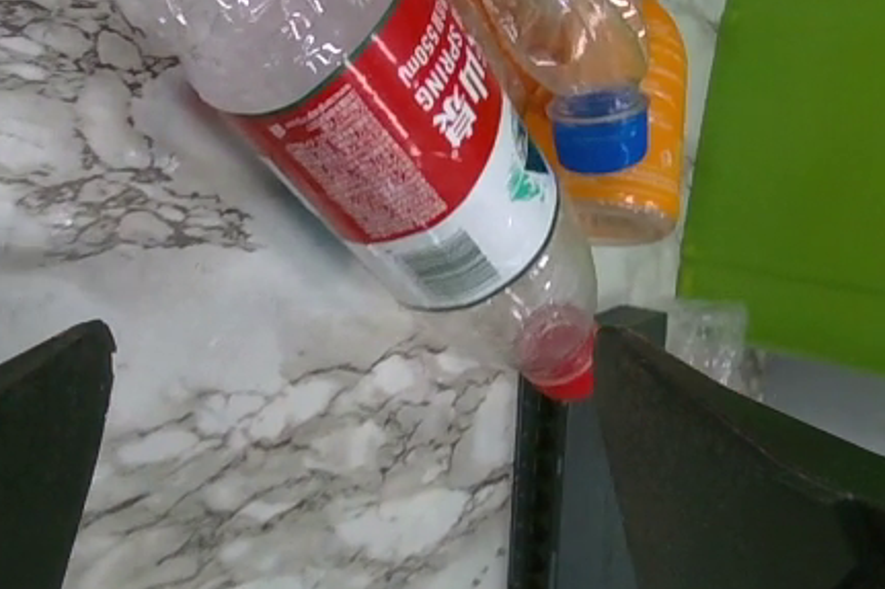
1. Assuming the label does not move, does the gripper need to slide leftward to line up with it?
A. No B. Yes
A
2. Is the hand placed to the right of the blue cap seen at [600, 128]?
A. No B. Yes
A
